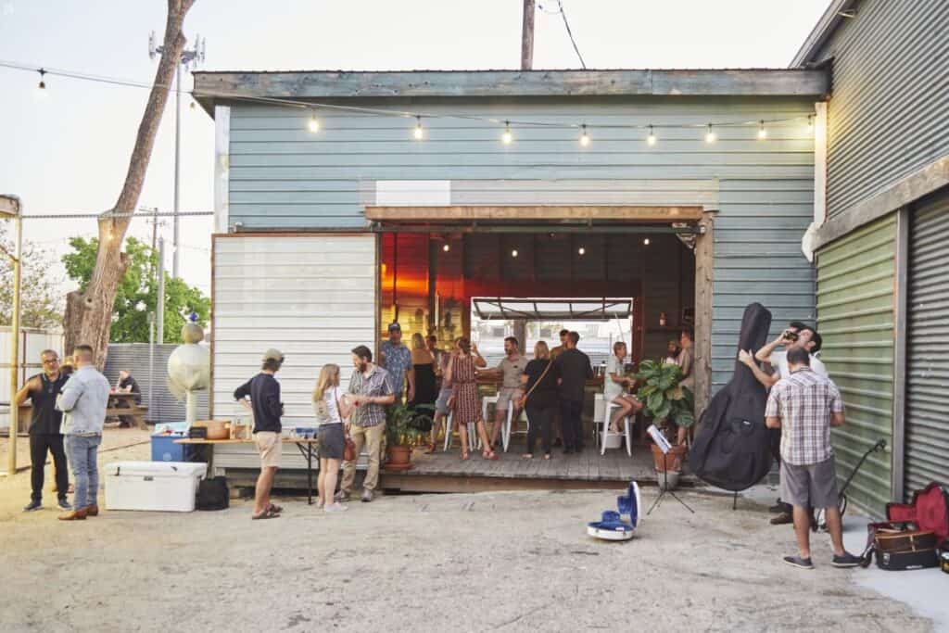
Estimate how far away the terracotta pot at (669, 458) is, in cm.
815.6
